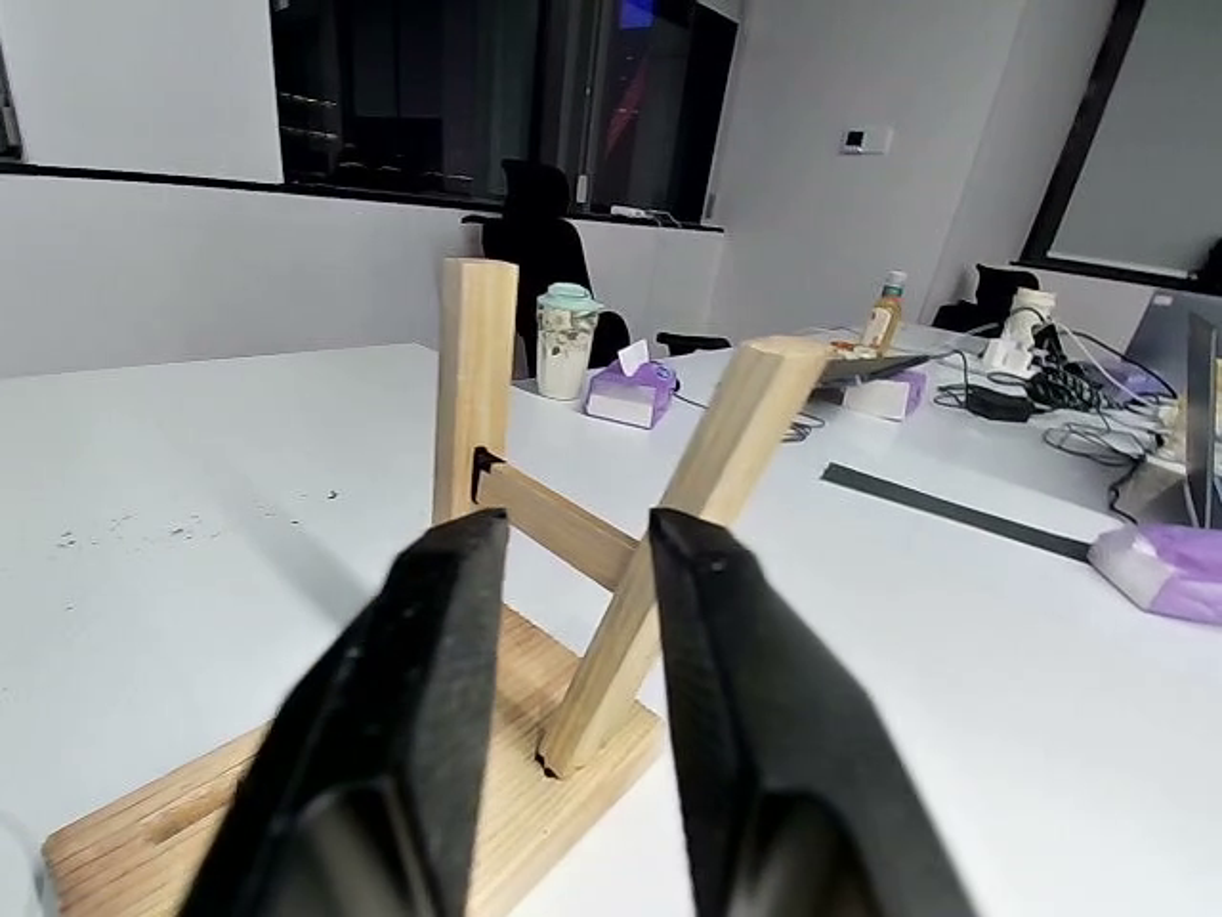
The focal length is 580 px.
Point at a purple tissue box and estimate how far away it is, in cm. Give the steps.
Pixel: (634, 400)
Endpoints: (592, 381), (670, 401)
Size in the image = √((670 − 592)² + (401 − 381)²) = 81 px
Real size ≈ 10.4 cm
Distance from the camera = focal length × real size ÷ size in the image = 580 × 10.4 ÷ 81 = 74.5 cm
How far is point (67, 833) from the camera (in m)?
0.219
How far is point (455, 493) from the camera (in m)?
0.295
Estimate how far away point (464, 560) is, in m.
0.077
